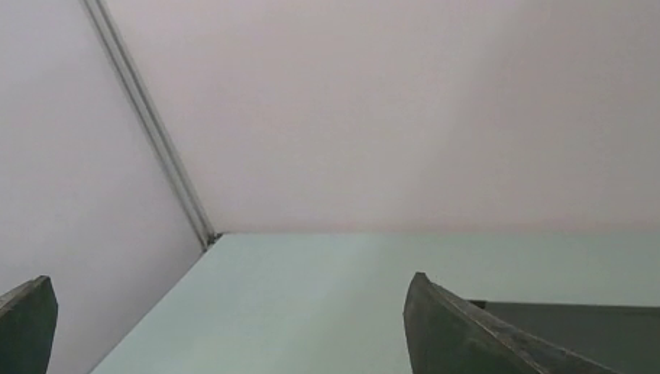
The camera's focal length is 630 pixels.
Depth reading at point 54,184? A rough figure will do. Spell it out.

One hundred two centimetres

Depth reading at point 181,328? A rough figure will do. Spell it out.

One hundred one centimetres

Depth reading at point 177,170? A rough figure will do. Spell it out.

One hundred twenty-four centimetres

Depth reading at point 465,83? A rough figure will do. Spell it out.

Eighty-eight centimetres

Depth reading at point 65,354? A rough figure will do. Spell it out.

One hundred two centimetres

